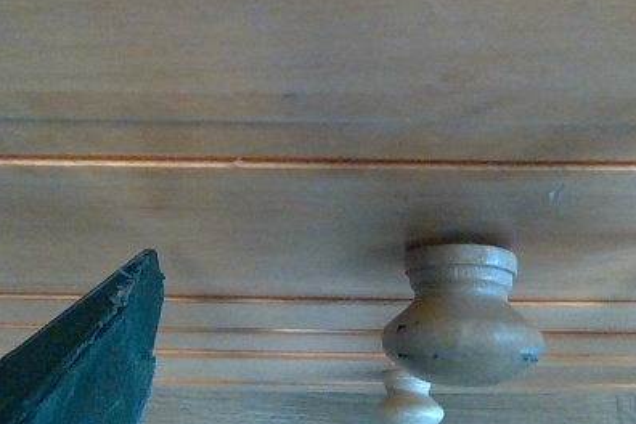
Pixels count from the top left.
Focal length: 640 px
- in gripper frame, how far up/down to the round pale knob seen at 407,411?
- down 12.9 cm
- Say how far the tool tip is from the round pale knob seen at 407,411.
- 14.5 cm
